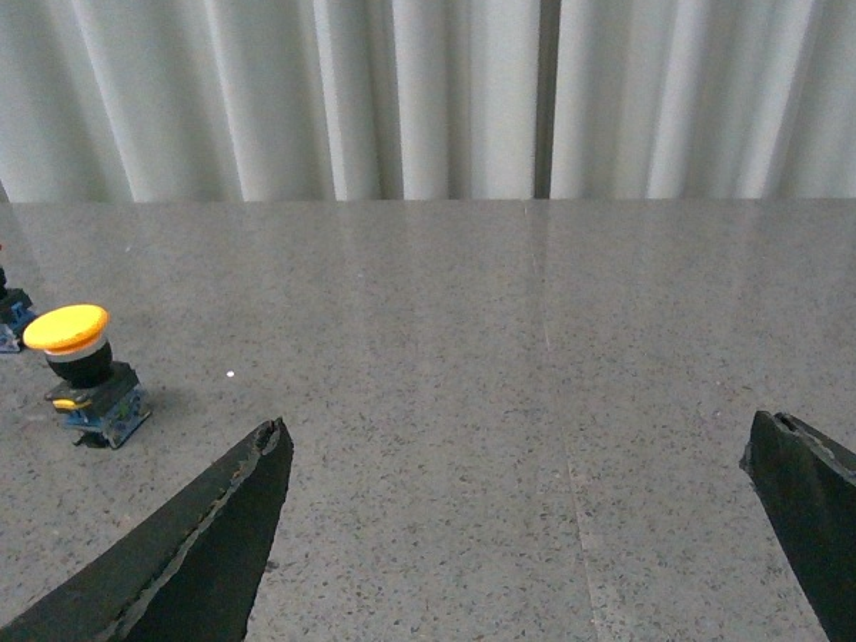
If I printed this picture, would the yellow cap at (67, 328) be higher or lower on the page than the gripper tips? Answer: higher
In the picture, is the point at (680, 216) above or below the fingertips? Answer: above
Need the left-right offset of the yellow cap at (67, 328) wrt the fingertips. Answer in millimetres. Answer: left by 209 mm
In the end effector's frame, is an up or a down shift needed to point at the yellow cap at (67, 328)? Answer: down
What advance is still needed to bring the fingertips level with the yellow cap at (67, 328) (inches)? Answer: 6.7 in
